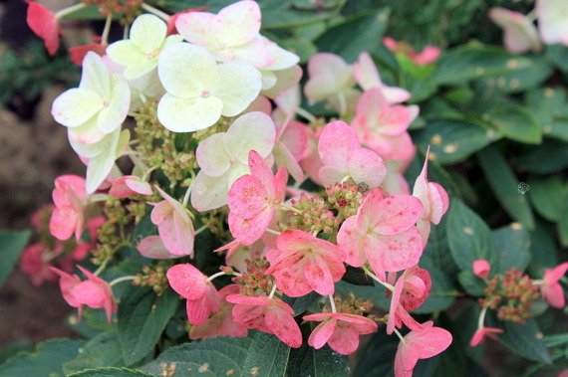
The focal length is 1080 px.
How far does the camera sit from the pink tipped petal @ (395, 303)? 0.382 m
What's the camera's distance to the white petal @ (188, 112)? 0.420 m
Where along the depth axis is the white hydrangea floret @ (202, 88), counting from the camera? 0.428 m
Tell me how far into the scene the pink petal @ (391, 213) sits, measured from the camera. 0.385 m
How far does the camera sit from the pink and white flower @ (229, 158)? 0.422 m
